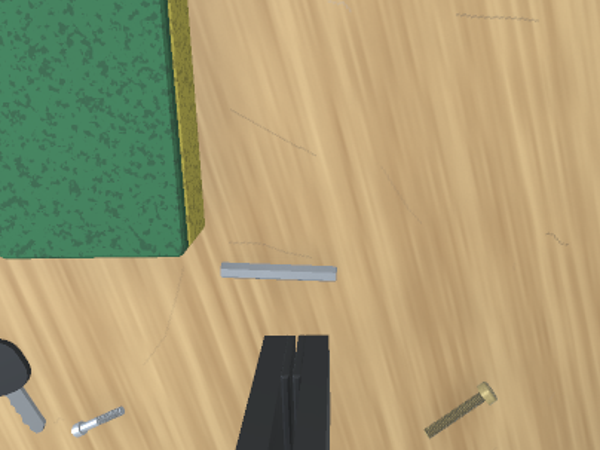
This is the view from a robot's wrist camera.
- Say whether the sponge at 80,97 sits closer to the lens than the bolt at 462,409 does.
1) Yes
2) No
- 1
- How much distance separates the camera from pixel 473,369?
1) 1.107 m
2) 0.512 m
3) 0.109 m
4) 0.237 m
- 4
- What's the camera depth reading for pixel 46,432?
1) 0.063 m
2) 0.031 m
3) 0.261 m
4) 0.129 m
- 3
- Distance of pixel 486,225 from camera < 0.1 m?
1) No
2) Yes
- 1
